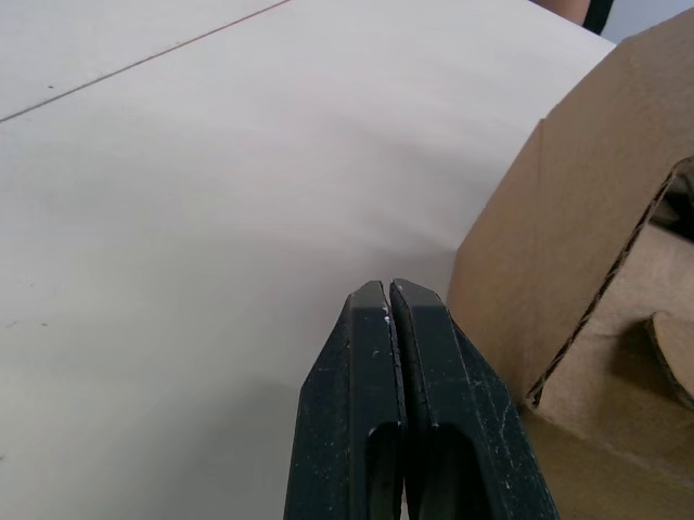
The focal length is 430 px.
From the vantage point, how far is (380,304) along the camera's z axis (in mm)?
77

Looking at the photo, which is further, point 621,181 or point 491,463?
point 621,181

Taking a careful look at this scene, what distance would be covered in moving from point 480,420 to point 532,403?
0.83 inches

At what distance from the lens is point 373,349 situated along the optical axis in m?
0.07

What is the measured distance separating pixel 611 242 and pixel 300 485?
0.06 m

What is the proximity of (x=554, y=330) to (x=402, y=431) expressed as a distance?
3.3cm

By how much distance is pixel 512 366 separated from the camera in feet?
0.26

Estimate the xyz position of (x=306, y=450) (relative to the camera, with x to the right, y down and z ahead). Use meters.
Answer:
(-0.006, 0.026, 0.057)

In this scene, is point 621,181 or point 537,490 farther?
point 621,181

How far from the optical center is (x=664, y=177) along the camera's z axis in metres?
0.07

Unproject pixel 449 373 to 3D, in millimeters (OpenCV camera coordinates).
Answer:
(15, 17, 62)

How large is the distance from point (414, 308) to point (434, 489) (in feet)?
0.09

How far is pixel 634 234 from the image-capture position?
2.58 inches

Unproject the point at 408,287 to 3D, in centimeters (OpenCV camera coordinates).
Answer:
(1.1, 0.6, 8.1)

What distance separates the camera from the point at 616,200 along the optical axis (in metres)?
0.07

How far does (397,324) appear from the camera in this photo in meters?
0.07

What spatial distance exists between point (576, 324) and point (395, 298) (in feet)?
0.10

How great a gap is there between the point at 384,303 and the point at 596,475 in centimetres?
4.7

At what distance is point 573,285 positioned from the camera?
0.241 feet

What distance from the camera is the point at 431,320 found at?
0.07 meters

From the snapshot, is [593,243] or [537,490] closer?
[537,490]
